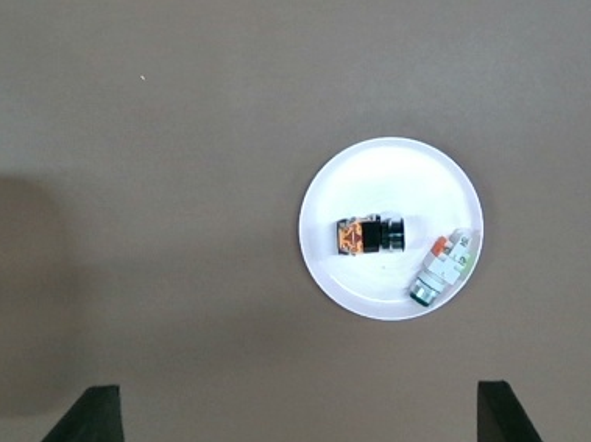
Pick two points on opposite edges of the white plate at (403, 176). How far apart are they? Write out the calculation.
Actual size ≈ 18.5 cm
Edge pixels: (354, 312), (423, 144)
Size in the image = √((423 − 354)² + (312 − 144)²) = 182 px
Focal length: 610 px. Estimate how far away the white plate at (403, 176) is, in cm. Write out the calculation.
Depth = focal length × actual size / size in the image = 610 × 18.5 / 182 = 62.0 cm
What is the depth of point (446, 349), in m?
0.626
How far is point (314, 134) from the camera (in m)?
0.621
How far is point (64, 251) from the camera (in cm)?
62.9
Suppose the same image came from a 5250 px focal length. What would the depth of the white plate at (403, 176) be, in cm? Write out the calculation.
Depth = focal length × actual size / size in the image = 5250 × 18.5 / 182 = 533.7 cm
